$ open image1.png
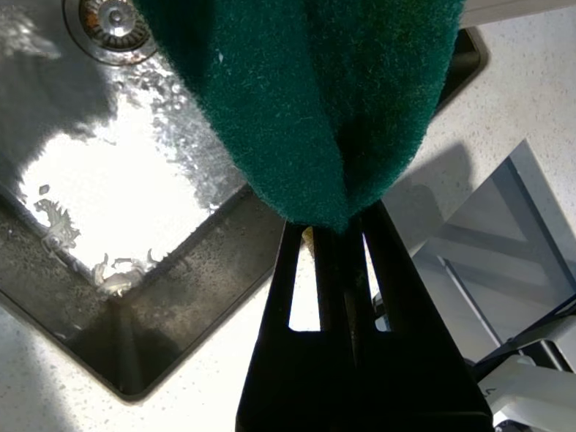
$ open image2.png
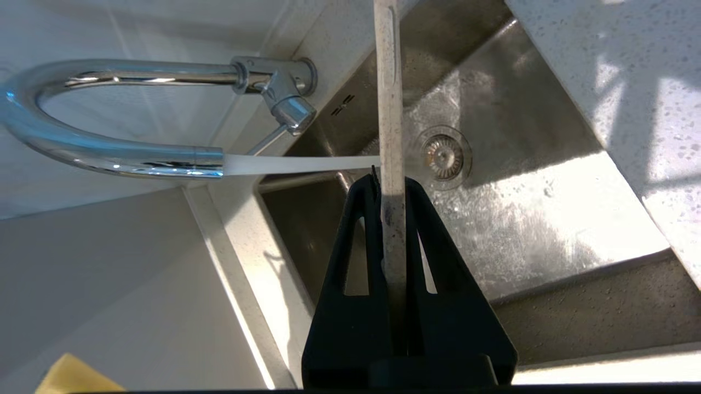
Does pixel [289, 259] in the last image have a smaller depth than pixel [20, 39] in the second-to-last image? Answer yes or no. no
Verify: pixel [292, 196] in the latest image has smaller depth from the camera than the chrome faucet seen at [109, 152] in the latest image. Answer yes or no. no
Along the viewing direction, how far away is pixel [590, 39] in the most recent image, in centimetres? 26.6
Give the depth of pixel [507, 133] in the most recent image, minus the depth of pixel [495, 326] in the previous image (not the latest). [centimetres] -56.5
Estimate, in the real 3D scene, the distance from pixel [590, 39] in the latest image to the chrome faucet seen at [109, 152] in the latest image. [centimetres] 36.1
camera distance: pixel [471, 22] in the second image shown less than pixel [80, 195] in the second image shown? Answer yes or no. yes
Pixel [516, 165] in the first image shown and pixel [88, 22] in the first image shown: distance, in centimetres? 55.5
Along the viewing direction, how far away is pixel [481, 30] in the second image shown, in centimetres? 47.5
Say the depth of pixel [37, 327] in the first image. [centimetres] 37.9
